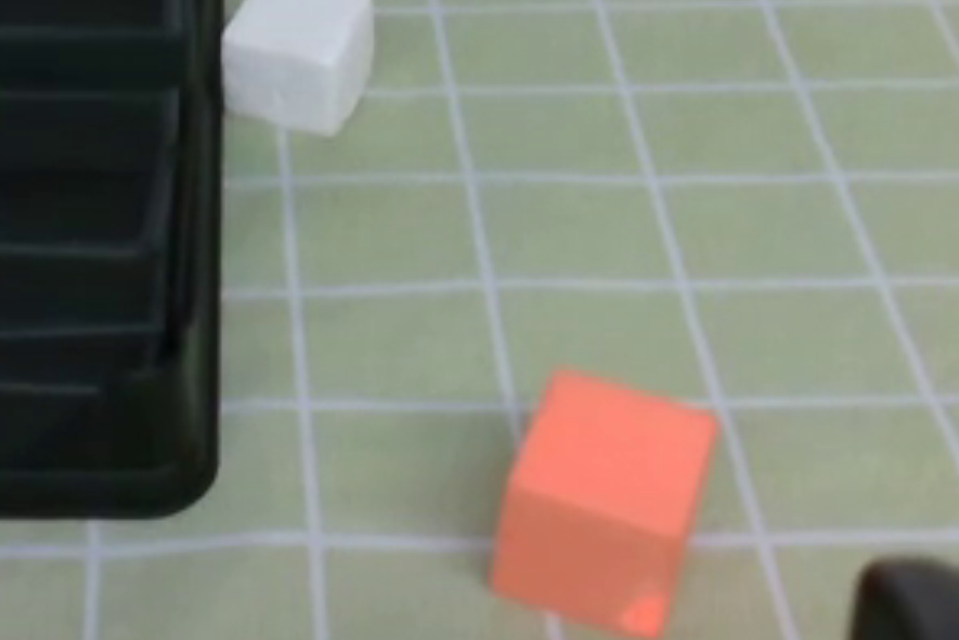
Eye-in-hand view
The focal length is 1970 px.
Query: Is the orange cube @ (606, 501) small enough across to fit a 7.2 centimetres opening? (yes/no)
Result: Yes.
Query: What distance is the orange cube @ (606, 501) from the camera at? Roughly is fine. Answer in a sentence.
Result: Relative to the camera, the orange cube @ (606, 501) sits at a depth of 42 centimetres.
